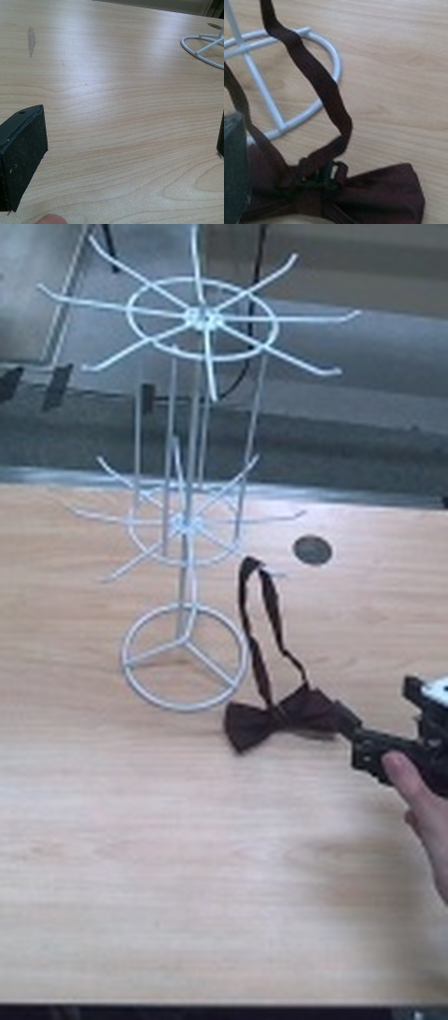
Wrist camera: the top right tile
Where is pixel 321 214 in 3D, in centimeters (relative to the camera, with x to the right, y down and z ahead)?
(-0.7, 5.5, 20.3)

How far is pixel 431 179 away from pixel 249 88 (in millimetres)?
155

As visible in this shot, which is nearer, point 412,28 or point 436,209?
point 436,209

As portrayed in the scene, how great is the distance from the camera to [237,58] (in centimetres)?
32.7

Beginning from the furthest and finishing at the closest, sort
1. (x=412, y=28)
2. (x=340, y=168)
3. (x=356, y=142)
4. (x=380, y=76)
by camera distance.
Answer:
1. (x=412, y=28)
2. (x=380, y=76)
3. (x=356, y=142)
4. (x=340, y=168)

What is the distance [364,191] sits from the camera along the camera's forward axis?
19.8 centimetres

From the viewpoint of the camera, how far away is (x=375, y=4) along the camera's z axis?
355 millimetres

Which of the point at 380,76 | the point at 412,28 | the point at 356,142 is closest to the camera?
the point at 356,142

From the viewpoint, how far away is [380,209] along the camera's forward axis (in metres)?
0.189

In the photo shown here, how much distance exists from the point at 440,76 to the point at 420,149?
2.78 inches

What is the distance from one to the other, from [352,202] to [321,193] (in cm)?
1.7

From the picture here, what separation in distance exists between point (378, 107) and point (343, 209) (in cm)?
8.8

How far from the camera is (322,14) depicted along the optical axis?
0.357 meters

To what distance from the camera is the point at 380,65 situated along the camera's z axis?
29.3 cm

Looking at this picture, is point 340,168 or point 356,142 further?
point 356,142

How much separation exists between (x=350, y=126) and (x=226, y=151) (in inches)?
3.87

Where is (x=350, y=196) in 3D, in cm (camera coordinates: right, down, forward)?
(0.8, 4.4, 19.6)

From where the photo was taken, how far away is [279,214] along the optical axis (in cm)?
21.1

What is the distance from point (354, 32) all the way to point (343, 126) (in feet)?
0.550

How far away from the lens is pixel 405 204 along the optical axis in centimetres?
18.9

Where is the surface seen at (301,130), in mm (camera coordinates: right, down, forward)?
(-22, 12, 257)

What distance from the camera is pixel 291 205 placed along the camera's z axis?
20.4 centimetres

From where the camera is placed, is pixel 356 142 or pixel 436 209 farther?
pixel 356 142
